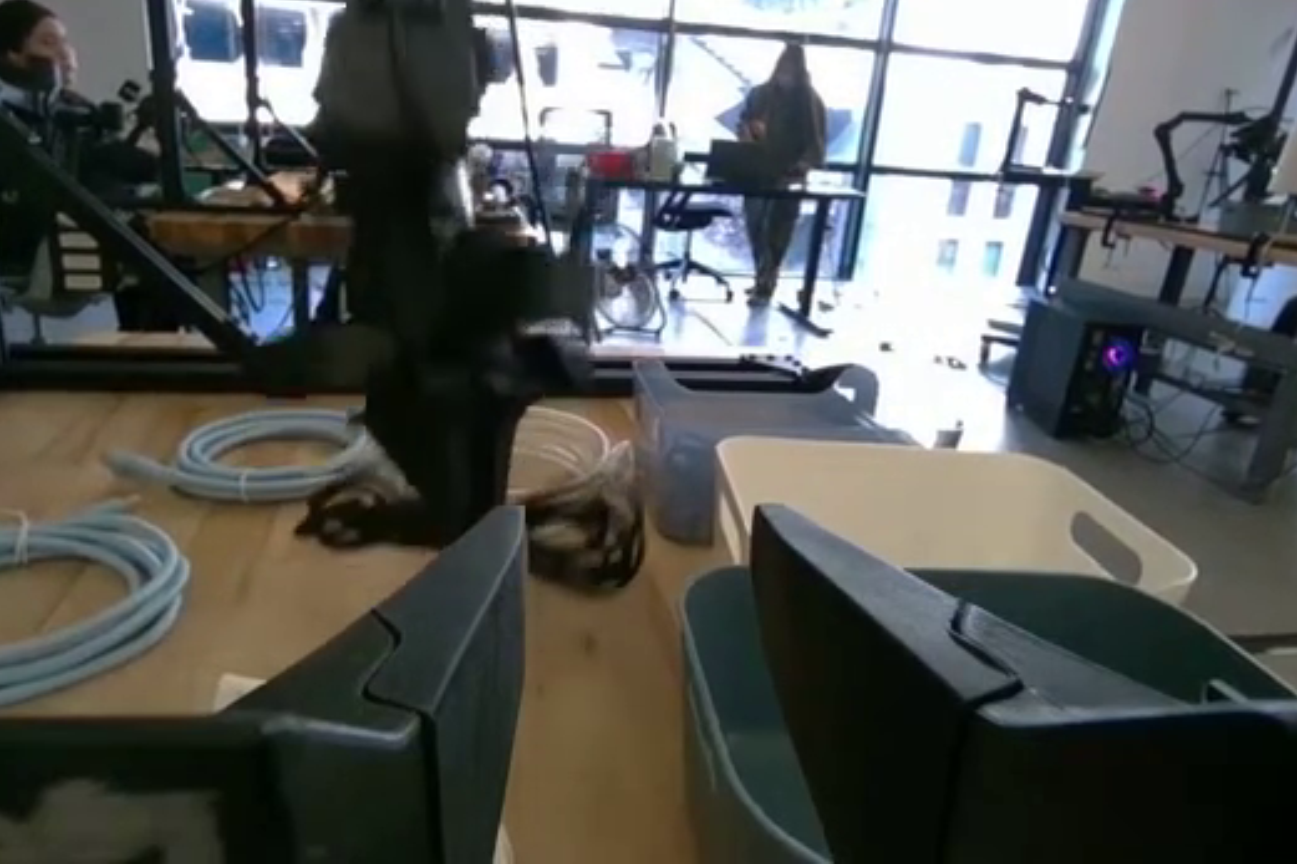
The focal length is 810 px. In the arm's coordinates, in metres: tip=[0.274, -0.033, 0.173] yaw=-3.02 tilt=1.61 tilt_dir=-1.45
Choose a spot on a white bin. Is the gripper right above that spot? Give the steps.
White bin: pixel (937, 506)
Where the gripper would land: below the image
Gap right in the image ≈ 0.199 m
Gap up in the image ≈ 0.324 m
Image right, in the arm's axes = (cos(yaw), sin(yaw)) = (cos(-3.02), sin(-3.02)) = (-0.993, -0.121)
Image up, in the arm's axes = (-sin(yaw), cos(yaw)) = (0.121, -0.993)
Move = gap right · image right + gap up · image up = 0.199 · (-0.993, -0.121) + 0.324 · (0.121, -0.993) = (-0.158, -0.346) m
Goal = tip + move = (0.274, -0.033) + (-0.158, -0.346) = (0.116, -0.379) m
Length of the move = √((-0.158)² + (-0.346)²) = 0.380 m
Lined up (within 0.02 m)? 0.380 ≥ 0.02, so no
